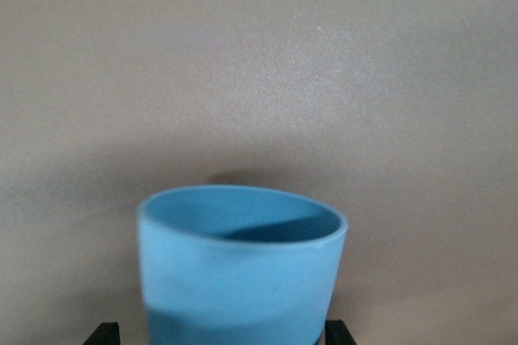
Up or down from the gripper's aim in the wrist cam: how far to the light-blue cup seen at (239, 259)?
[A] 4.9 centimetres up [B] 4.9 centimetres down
A

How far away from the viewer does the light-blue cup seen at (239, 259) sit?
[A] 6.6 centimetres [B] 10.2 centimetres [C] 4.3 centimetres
B

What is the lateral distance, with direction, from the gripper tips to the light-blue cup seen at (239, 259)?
0.8 centimetres right

